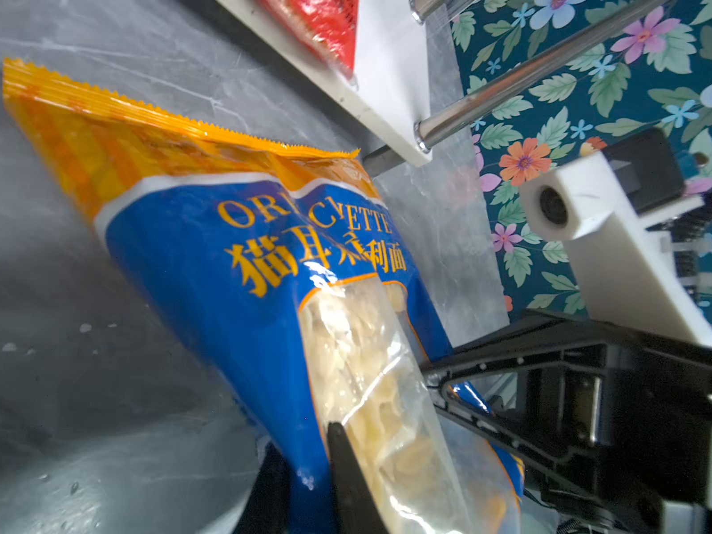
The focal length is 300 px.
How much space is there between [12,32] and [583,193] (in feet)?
0.92

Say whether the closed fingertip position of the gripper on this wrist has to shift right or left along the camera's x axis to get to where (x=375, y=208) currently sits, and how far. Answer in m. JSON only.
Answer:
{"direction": "right", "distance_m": 0.025}

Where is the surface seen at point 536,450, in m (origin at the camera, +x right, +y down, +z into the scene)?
(0.081, 0.078, 0.148)

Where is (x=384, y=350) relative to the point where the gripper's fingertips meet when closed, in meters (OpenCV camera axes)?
(0.026, -0.019, 0.034)

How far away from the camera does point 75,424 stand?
12.1 cm

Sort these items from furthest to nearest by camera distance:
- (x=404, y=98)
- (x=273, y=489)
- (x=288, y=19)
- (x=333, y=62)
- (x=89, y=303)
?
(x=404, y=98)
(x=333, y=62)
(x=288, y=19)
(x=89, y=303)
(x=273, y=489)

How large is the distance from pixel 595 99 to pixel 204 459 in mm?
770

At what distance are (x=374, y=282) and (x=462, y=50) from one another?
79.0cm

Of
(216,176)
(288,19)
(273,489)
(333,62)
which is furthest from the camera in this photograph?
(333,62)

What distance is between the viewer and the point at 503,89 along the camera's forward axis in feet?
0.84

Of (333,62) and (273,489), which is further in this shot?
(333,62)

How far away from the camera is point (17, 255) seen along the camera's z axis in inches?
4.48

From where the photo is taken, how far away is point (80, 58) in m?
0.14

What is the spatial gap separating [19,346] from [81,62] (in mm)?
144

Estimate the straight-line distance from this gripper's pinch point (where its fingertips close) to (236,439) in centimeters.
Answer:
11.8

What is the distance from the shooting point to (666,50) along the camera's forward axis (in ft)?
1.79

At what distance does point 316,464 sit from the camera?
0.232 ft

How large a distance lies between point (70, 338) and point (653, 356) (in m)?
0.26

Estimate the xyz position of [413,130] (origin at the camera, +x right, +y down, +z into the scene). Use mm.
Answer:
(52, -122, 296)

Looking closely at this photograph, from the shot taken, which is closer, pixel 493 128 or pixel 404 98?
pixel 404 98

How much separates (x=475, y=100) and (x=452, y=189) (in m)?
0.26

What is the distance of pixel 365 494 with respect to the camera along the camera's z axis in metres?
0.07

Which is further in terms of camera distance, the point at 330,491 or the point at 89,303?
the point at 89,303

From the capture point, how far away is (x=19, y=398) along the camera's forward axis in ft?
0.35

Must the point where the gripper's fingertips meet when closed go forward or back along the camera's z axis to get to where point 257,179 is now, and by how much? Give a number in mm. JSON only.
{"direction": "forward", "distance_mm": 27}

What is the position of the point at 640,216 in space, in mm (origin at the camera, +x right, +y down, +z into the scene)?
(119, -20, 147)

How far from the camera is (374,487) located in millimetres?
100
